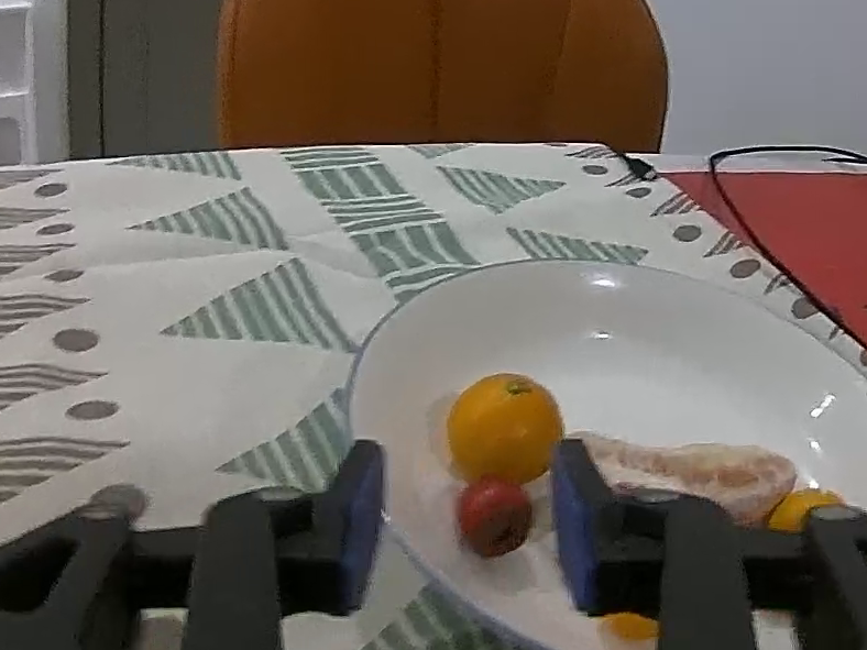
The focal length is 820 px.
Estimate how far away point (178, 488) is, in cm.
24.3
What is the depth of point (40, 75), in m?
1.43
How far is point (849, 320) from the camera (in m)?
0.43
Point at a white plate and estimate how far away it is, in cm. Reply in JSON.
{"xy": [648, 356], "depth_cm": 33.0}
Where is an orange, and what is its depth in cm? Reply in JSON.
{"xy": [502, 426], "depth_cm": 25.8}
